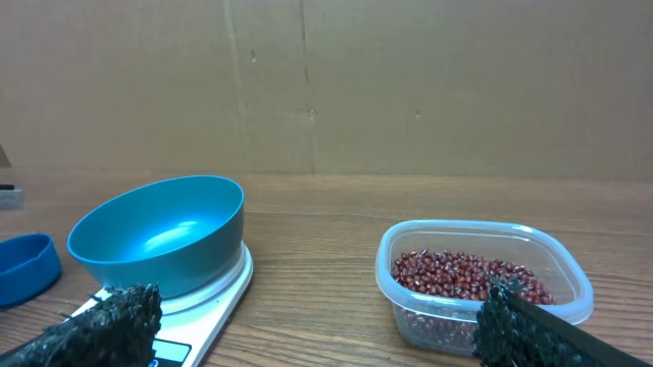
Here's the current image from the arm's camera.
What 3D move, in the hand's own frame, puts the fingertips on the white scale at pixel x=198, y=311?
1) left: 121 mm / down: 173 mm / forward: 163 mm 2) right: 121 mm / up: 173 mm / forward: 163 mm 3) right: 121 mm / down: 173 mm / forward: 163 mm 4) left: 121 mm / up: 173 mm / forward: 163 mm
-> 1
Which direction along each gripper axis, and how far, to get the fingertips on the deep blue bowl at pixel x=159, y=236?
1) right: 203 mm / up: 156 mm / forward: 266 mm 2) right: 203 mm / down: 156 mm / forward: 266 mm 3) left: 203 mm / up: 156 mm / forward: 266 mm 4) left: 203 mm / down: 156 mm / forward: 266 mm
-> 4
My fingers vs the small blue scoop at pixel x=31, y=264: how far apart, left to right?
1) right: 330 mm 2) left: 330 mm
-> 2
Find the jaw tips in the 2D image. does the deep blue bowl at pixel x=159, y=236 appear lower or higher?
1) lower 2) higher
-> 2
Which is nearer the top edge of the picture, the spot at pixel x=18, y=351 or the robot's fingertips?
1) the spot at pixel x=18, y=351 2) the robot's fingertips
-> 2
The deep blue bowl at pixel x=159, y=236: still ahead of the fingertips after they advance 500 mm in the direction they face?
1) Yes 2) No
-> 2
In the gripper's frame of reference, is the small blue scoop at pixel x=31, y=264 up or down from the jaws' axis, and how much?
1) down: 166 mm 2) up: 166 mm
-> 1
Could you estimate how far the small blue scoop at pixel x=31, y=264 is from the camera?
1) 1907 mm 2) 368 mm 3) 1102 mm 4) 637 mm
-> 2
